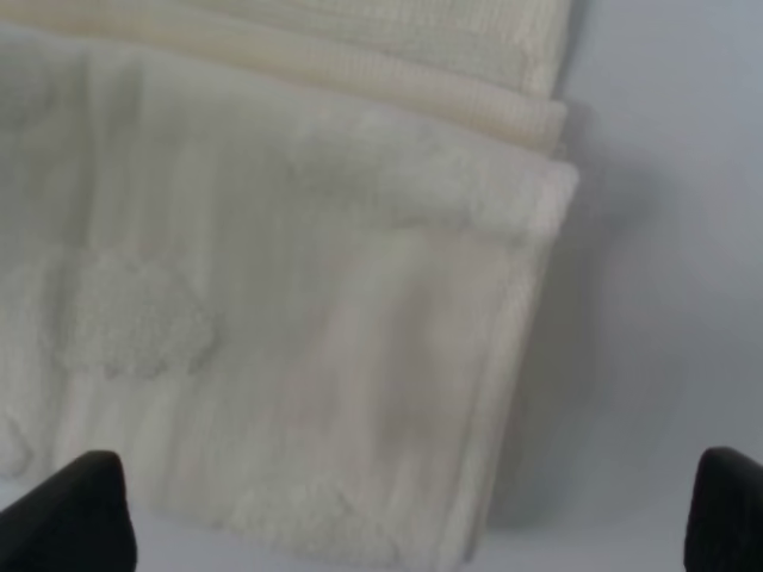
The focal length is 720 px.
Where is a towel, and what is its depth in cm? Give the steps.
Location: (268, 285)
Edge pixels: (177, 515), (293, 85)
Size in the image = sqrt((293 - 177)^2 + (515 - 85)^2) = 445 px
Physical size: about 10.9 cm
Depth = focal length * physical size / size in the image = 720 * 10.9 / 445 = 17.6 cm
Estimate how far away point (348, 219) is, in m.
0.171
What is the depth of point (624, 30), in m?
0.157
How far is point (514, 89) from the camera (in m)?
0.162
